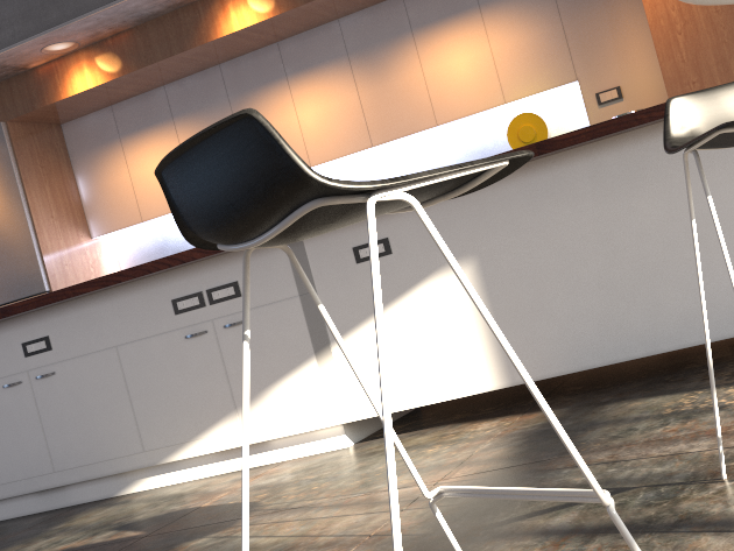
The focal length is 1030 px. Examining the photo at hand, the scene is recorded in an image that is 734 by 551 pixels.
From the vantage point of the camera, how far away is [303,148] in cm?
718

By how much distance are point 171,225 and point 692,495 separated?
20.6 ft

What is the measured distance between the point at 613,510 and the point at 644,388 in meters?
2.51

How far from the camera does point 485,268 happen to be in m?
3.91

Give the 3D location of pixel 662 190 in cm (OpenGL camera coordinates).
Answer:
(105, 30, -361)

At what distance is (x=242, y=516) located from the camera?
144 centimetres

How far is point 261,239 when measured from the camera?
50.3 inches

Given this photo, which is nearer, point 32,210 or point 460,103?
point 460,103

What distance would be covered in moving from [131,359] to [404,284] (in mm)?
1359

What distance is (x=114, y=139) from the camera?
7.82 metres

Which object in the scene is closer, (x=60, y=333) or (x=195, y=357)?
(x=195, y=357)

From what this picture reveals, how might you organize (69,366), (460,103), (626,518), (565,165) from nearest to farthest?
1. (626,518)
2. (565,165)
3. (69,366)
4. (460,103)

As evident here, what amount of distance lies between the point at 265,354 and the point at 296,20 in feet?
10.3

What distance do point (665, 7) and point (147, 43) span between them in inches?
134

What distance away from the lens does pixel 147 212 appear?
777cm

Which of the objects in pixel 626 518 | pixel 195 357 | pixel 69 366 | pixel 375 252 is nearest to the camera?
pixel 375 252

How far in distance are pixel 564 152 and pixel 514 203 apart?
0.27 m

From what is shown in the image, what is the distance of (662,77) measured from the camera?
20.1 ft

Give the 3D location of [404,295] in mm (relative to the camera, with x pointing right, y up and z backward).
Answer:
(151, -78, -4062)

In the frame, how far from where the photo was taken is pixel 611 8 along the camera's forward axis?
6.20 m

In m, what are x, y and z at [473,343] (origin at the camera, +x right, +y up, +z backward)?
(0.41, -0.26, -3.96)

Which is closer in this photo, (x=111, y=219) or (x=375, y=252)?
(x=375, y=252)

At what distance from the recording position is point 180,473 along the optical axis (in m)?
4.66
